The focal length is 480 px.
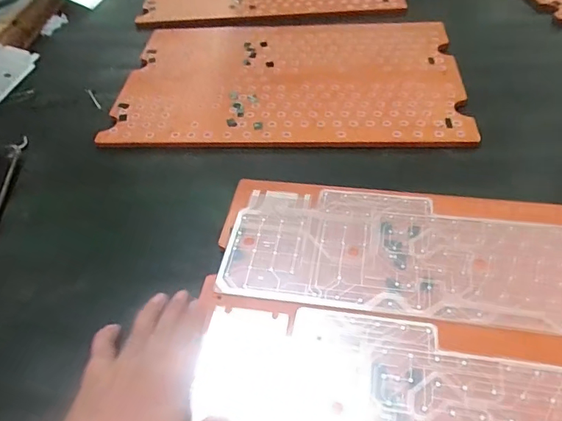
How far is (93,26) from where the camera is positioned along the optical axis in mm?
736

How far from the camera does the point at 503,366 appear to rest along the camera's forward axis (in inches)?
13.39

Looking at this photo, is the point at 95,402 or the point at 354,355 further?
the point at 354,355

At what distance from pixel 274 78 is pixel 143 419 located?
43.7 centimetres

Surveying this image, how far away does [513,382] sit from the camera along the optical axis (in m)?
0.332

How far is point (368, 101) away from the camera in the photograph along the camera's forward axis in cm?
56.2

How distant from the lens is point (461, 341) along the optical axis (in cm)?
35.4

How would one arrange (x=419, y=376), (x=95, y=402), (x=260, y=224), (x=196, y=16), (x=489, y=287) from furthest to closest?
(x=196, y=16), (x=260, y=224), (x=489, y=287), (x=419, y=376), (x=95, y=402)

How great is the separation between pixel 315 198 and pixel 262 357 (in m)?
0.170

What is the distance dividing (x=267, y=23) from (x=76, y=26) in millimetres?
301

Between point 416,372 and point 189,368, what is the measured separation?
0.535 feet

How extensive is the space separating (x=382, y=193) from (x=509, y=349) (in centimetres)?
17.6

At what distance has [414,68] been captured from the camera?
0.607 m

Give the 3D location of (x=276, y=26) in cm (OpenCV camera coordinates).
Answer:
(-0.6, -27.0, 70.0)

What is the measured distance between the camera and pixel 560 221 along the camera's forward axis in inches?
16.89

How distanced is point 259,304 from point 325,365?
7.3cm

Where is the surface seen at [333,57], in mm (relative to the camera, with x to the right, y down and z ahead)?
(69, -202, 631)

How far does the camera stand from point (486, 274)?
1.279 ft

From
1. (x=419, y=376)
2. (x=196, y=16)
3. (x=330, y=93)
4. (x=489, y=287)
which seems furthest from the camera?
(x=196, y=16)

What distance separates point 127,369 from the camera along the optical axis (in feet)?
1.110

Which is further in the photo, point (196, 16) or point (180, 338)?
point (196, 16)

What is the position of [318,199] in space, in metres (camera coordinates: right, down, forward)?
(0.036, -0.010, 0.460)

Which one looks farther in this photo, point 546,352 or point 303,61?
point 303,61
